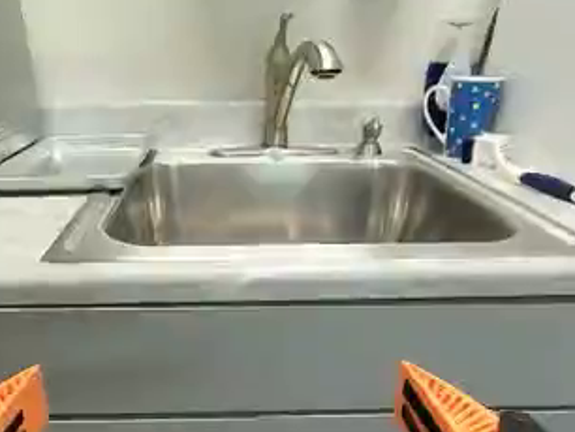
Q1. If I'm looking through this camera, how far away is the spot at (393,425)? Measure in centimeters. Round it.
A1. 56

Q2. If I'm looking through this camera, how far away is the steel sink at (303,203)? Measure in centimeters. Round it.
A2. 94

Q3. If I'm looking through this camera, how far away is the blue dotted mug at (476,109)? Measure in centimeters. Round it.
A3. 92

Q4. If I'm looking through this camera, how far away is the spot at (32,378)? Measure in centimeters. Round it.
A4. 15

